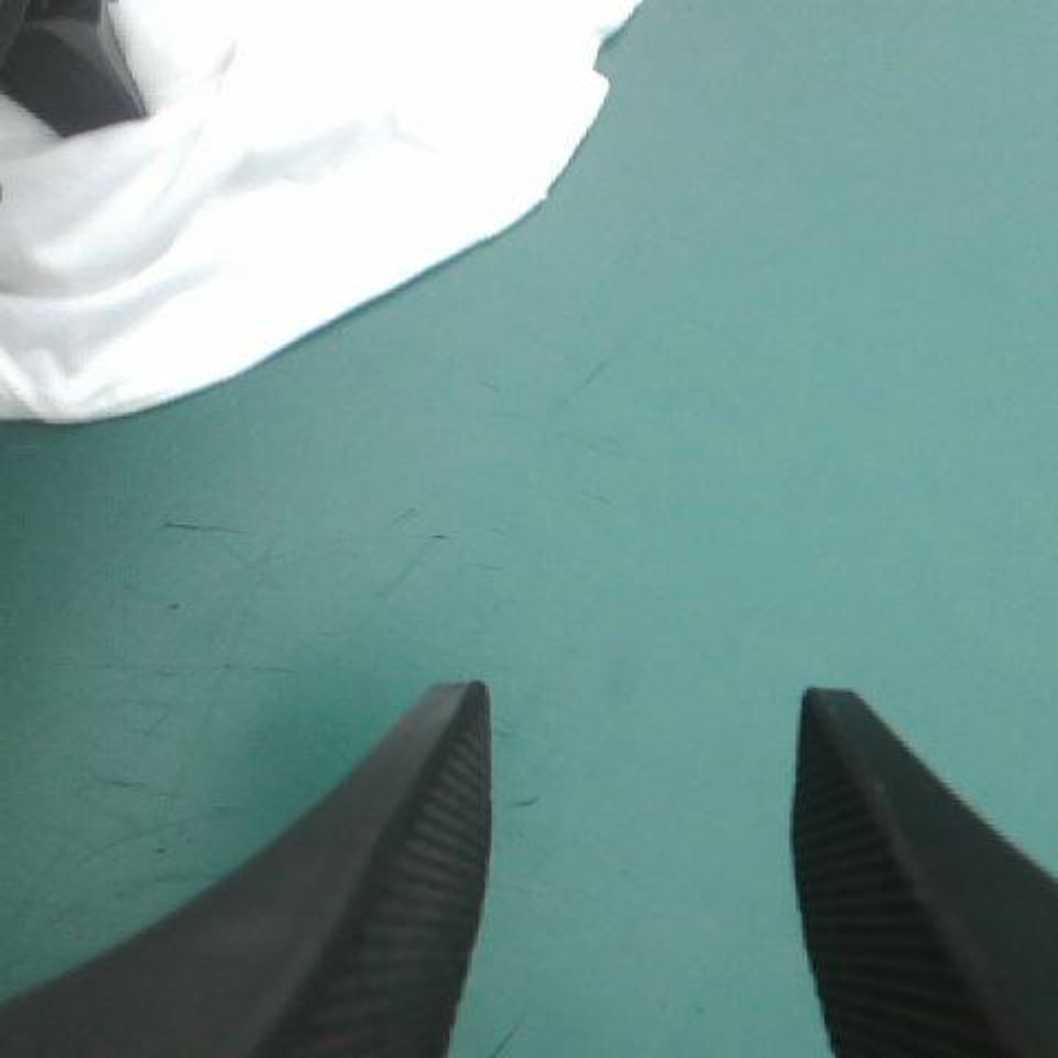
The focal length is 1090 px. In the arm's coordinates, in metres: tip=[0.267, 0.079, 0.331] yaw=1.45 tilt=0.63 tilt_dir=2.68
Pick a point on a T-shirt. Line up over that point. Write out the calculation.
T-shirt: pixel (258, 199)
Spot straight below the gripper: (447, 739)
Offset right in the image ≈ -0.072 m
Offset up in the image ≈ 0.174 m
Image right, in the arm's axes = (cos(yaw), sin(yaw)) = (cos(1.45), sin(1.45)) = (0.121, 0.993)
Image up, in the arm's axes = (-sin(yaw), cos(yaw)) = (-0.993, 0.121)
Move = offset right × image right + offset up × image up = -0.072 × (0.121, 0.993) + 0.174 × (-0.993, 0.121) = (-0.181, -0.050) m
New position = tip + move = (0.267, 0.079) + (-0.181, -0.050) = (0.086, 0.029) m
Length of the move = √((-0.181)² + (-0.050)²) = 0.188 m
Lined up before the move (within 0.02 m)? 0.188 ≥ 0.02, so no
